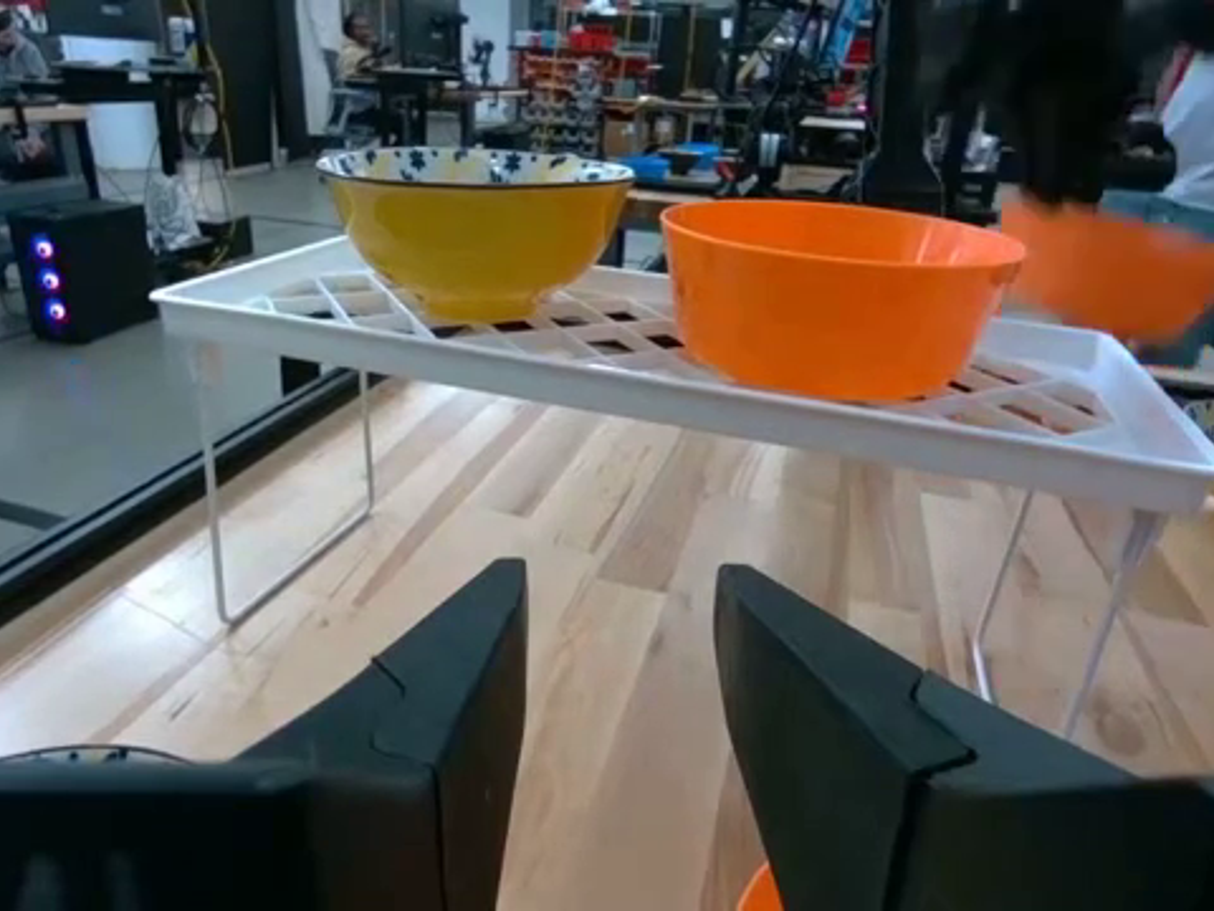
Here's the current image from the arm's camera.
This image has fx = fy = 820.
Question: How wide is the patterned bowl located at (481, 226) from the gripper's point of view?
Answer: 9.6 cm

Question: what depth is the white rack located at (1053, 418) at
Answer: 26.2 cm

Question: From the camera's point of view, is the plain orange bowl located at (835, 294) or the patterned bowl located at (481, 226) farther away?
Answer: the patterned bowl

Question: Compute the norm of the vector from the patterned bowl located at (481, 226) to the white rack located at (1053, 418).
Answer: 19.7 cm

